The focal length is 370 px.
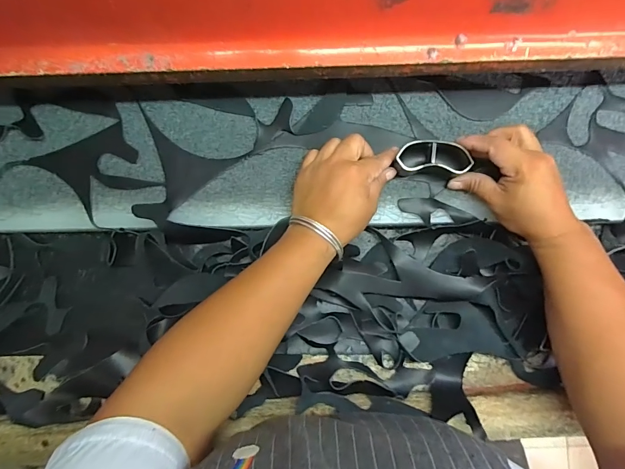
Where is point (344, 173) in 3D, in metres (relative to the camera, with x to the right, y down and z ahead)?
(0.031, -0.059, 0.358)

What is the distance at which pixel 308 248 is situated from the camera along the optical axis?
1.165 ft

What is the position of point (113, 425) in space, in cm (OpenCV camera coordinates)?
(-13.3, 12.8, 25.0)

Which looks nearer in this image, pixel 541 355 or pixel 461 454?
pixel 461 454

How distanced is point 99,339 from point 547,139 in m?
0.555

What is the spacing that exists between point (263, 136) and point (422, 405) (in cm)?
34.2

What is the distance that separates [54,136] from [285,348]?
34.7 centimetres

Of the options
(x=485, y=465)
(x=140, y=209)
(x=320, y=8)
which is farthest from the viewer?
(x=140, y=209)

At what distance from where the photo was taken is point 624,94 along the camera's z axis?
0.433 meters

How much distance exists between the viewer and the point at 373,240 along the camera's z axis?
45.2 cm

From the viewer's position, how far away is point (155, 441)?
0.824 feet

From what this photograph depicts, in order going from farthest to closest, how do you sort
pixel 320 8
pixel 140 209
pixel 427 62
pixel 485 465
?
pixel 140 209, pixel 427 62, pixel 320 8, pixel 485 465

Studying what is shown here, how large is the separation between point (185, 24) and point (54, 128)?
0.665ft

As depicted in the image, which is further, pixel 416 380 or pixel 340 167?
pixel 416 380

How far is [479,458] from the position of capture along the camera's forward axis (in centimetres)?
23.3

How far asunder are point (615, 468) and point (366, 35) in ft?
1.418

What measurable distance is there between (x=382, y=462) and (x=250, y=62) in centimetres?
34.4

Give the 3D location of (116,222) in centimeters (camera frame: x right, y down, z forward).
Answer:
(-21.4, -1.3, 40.7)

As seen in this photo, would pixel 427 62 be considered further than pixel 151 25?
Yes

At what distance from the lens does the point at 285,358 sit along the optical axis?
417 mm

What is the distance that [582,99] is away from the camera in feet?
1.419

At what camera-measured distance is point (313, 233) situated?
36.3cm

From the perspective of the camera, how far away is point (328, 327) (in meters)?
0.424
